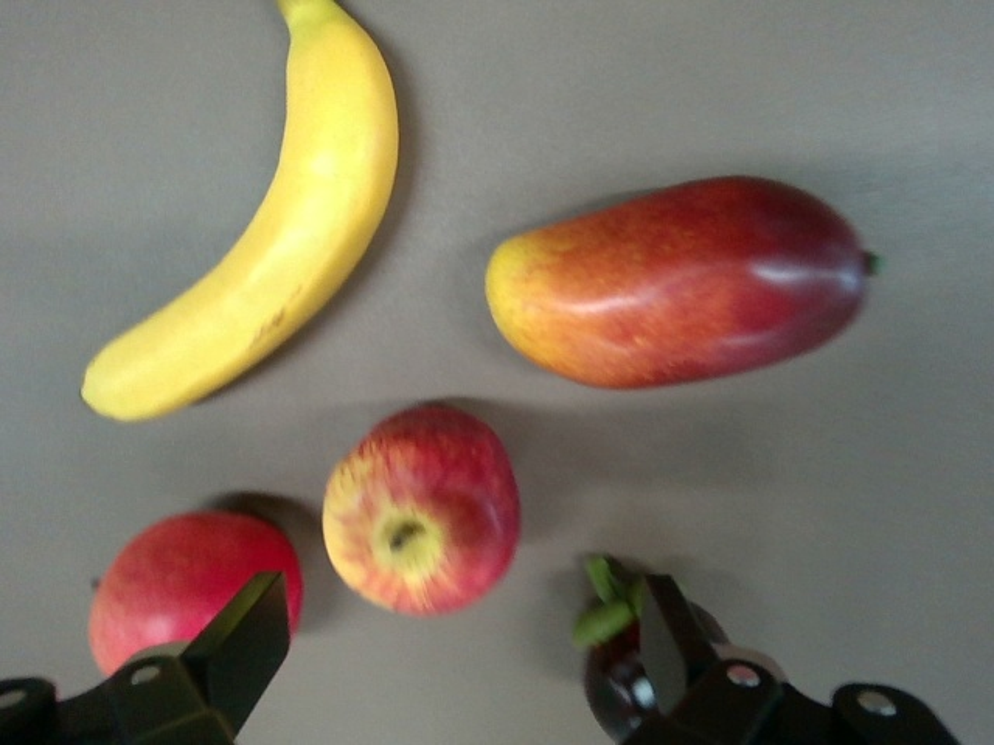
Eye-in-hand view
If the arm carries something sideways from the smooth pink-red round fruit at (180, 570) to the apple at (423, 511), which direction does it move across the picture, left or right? right
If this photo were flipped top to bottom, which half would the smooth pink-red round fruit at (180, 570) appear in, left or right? left
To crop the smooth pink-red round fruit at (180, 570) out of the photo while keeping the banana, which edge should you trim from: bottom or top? bottom
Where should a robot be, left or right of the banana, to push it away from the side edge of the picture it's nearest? left
